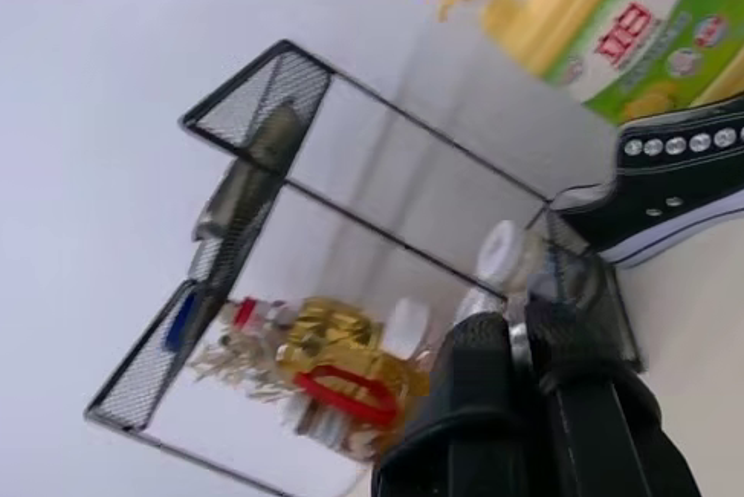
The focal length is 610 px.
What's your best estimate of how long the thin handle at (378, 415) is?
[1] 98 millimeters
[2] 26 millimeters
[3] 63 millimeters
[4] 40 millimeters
1

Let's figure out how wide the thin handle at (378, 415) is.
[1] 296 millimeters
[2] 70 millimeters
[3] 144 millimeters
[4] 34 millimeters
4

